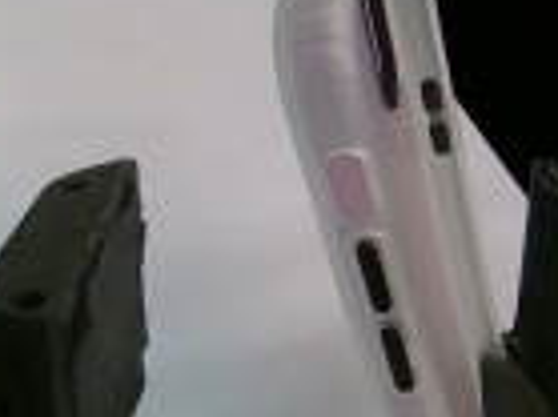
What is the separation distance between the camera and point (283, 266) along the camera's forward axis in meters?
0.320

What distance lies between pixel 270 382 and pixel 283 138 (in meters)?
0.125

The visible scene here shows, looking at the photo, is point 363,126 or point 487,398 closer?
point 363,126

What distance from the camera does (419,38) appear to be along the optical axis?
0.172m

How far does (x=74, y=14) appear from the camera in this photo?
32.3 centimetres

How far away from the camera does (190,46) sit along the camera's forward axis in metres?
0.366

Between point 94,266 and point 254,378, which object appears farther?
point 254,378

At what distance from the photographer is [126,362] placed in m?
0.100

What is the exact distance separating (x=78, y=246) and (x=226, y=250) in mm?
217

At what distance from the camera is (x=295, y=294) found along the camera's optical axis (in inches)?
12.42

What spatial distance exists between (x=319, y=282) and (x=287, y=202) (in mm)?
36

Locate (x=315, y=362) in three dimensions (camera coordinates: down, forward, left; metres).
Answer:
(0.054, 0.301, -0.013)

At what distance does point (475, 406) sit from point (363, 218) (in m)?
0.100

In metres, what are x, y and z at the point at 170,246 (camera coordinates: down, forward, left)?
(0.013, 0.286, 0.035)

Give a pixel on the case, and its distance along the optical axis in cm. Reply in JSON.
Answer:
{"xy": [395, 334], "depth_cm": 11.9}

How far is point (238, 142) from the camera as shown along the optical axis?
1.138 feet

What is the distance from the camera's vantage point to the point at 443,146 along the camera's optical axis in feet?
0.593

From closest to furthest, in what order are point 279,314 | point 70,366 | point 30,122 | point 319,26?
1. point 70,366
2. point 319,26
3. point 30,122
4. point 279,314
